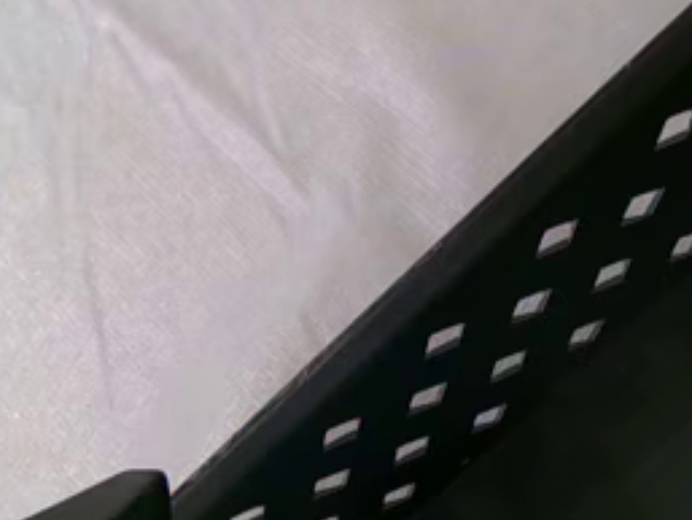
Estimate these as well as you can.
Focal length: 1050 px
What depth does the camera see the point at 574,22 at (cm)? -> 22.2
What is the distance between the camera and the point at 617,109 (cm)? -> 14.7
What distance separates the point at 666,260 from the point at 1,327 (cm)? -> 20.0
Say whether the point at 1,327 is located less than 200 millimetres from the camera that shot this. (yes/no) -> no
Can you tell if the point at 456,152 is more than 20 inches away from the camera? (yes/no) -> no
